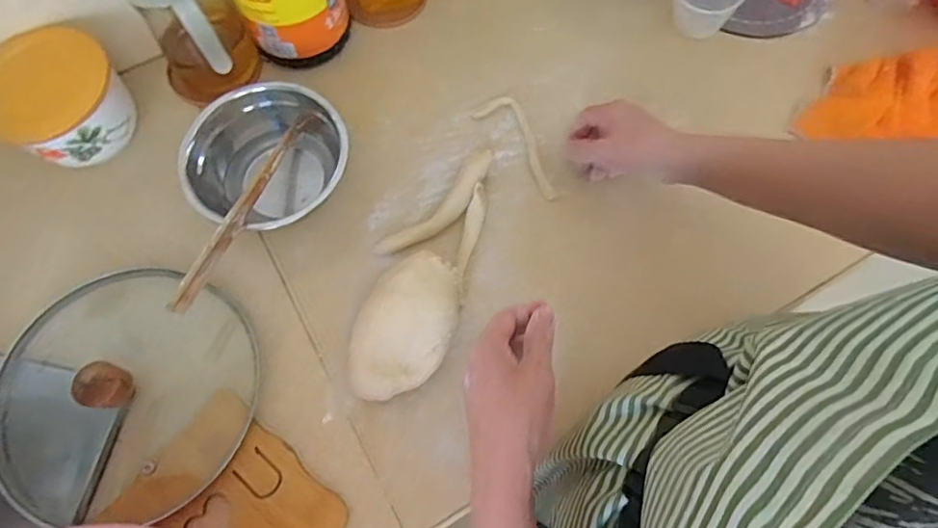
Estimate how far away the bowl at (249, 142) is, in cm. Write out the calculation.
Edges: (178, 157), (348, 157)
Real span ≈ 16.4 cm
Span in the image = 348 - 178 = 170 px
Focal length ≈ 540 px
Depth = focal length · real span / span in the image = 540 · 16.4 / 170 = 52.1 cm
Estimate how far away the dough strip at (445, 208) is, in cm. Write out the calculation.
Edges: (382, 255), (493, 152)
Real span ≈ 15.0 cm
Span in the image = √((493 - 382)² + (255 - 152)²) = 151 px
Depth = focal length · real span / span in the image = 540 · 15.0 / 151 = 53.6 cm
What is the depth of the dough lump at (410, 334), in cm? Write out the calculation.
Edges: (430, 251), (376, 401)
Real span ≈ 14.0 cm
Span in the image = √((430 - 376)² + (401 - 251)²) = 159 px
Depth = focal length · real span / span in the image = 540 · 14.0 / 159 = 47.5 cm
